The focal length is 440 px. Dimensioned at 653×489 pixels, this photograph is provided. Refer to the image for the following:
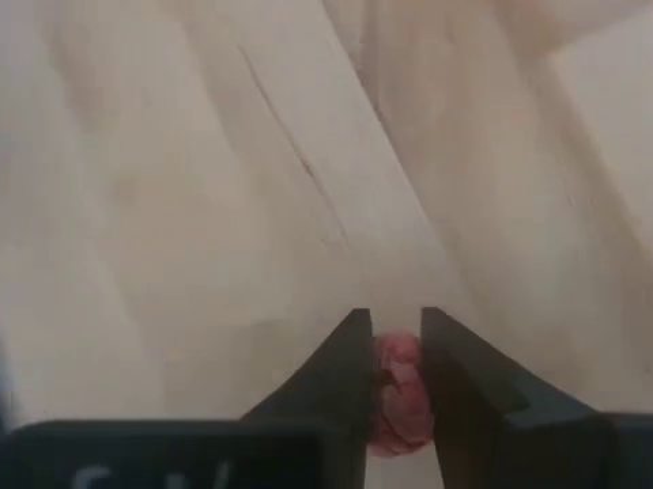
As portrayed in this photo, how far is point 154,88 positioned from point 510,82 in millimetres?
116

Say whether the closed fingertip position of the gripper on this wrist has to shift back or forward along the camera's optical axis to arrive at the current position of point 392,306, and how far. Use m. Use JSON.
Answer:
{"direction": "forward", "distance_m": 0.020}

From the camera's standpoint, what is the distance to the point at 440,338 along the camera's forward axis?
0.085 metres

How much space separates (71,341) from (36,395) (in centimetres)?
2.2

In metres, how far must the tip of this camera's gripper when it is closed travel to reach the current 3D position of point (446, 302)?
0.023

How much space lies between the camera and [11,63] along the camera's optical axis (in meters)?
0.167

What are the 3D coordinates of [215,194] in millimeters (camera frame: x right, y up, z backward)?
(-35, 16, -144)

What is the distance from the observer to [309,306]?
133mm

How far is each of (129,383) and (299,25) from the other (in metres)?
0.128

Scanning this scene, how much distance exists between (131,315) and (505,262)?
11.8 cm

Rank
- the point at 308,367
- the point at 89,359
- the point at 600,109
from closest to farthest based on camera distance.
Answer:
the point at 308,367 → the point at 600,109 → the point at 89,359

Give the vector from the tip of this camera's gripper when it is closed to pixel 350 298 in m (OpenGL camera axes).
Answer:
(-0.011, 0.003, -0.023)

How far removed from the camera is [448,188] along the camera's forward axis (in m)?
0.127

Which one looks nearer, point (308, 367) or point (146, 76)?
point (308, 367)

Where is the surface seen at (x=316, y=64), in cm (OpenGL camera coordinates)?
(-0.3, 5.7, -14.0)

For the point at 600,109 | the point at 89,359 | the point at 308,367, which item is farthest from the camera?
the point at 89,359

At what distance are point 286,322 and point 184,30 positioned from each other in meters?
0.105

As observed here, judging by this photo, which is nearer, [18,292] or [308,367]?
[308,367]

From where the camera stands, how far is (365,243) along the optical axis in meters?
0.131

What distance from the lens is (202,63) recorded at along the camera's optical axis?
14.9cm

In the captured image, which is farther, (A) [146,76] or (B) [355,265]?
(A) [146,76]

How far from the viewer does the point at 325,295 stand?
0.435ft

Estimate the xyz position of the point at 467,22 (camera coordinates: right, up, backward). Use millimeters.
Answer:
(43, 68, -130)

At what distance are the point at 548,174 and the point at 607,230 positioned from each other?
2.2 centimetres

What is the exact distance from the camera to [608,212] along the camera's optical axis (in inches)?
4.58

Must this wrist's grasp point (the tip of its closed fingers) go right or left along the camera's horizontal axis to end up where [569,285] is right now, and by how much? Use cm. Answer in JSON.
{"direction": "right", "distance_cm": 5.0}

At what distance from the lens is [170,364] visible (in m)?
0.142
